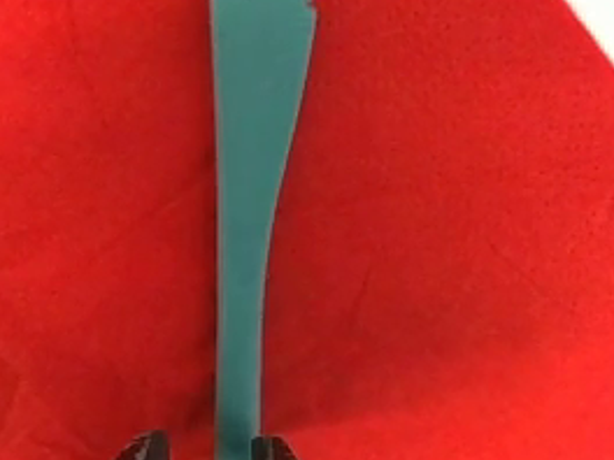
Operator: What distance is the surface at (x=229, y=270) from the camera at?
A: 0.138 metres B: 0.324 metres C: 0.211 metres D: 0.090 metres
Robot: A: 0.138 metres
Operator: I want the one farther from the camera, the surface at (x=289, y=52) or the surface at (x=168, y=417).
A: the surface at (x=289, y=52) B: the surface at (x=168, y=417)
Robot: B: the surface at (x=168, y=417)
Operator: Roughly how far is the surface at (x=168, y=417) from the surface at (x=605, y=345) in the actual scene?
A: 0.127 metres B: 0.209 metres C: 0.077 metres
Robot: C: 0.077 metres
